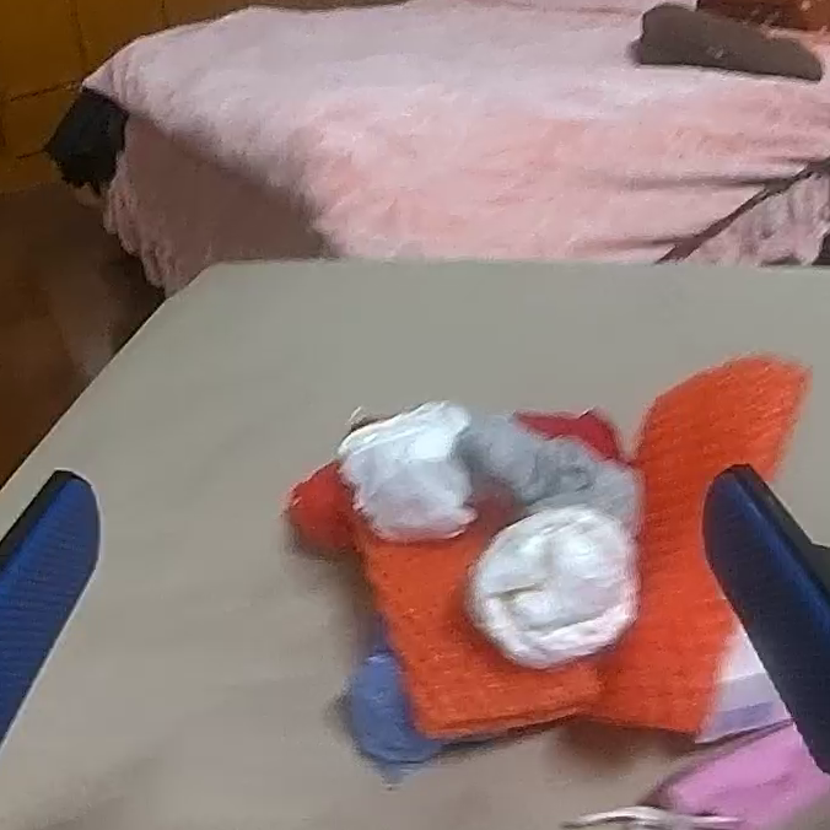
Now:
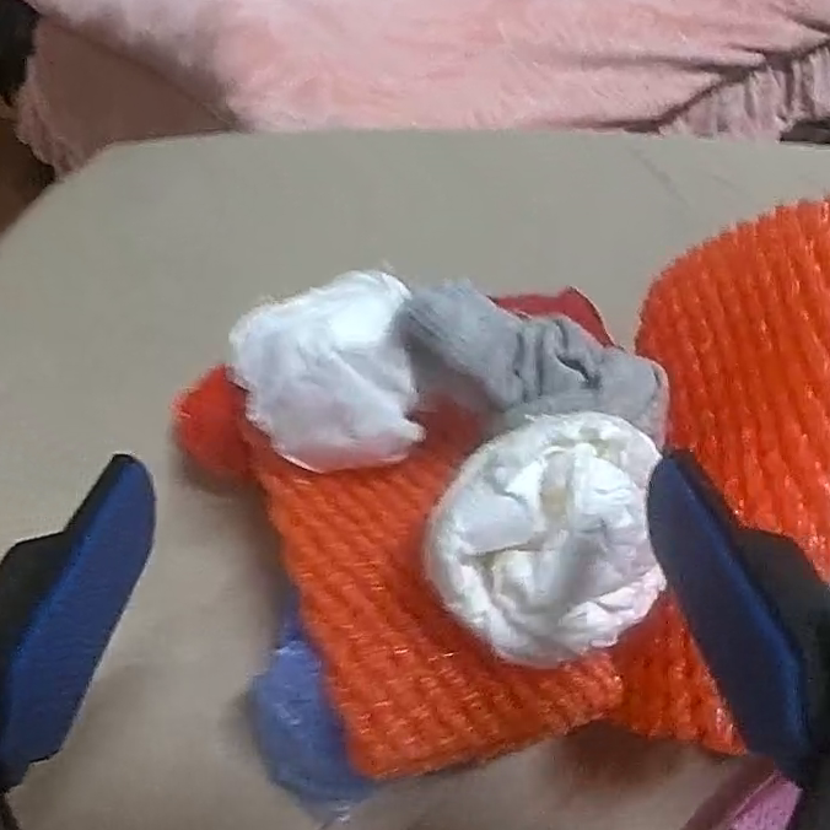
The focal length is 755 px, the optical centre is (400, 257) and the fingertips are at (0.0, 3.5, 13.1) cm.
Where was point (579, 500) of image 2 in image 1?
[562, 560]
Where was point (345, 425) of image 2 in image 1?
[421, 512]
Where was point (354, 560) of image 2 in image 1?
[422, 599]
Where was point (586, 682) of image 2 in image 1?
[572, 679]
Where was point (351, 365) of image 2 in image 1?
[426, 471]
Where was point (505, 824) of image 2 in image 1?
[516, 783]
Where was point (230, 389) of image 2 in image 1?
[337, 487]
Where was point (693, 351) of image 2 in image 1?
[663, 463]
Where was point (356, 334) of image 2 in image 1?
[430, 451]
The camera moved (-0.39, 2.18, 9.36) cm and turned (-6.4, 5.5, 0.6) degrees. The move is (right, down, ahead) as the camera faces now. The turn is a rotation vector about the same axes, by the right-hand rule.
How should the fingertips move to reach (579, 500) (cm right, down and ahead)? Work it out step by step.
In image 1: (562, 560)
Lens distortion: too large to triangulate
Depth by eye: about 13.5 cm
Right of the camera: about 3.4 cm
Down from the camera: about 4.6 cm
Offset = (right, down, depth) - fingertips = (3.4, 4.6, 13.5) - (0.0, 3.5, 13.1) = (3.4, 1.1, 0.4) cm
Between the fingers? maybe
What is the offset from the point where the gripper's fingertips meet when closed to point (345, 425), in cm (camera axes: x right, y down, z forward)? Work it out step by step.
In image 1: (421, 512)
Lens distortion: small
Without the rotation = (421, 512) rotated by (6.4, -5.5, -0.6) degrees = (351, 422)
Parallax in x = 351 - 345 = 6 px, too small to triangulate
Depth by eye: about 18.4 cm
Right of the camera = (x - centre x) * depth / focal length = (345 - 400) * 18.4 / 755 = -1.3 cm
Down from the camera = (y - centre y) * depth / focal length = (425 - 257) * 18.4 / 755 = 4.1 cm
Offset = (right, down, depth) - fingertips = (-1.3, 4.1, 18.4) - (0.0, 3.5, 13.1) = (-1.3, 0.6, 5.3) cm
Between the fingers? no
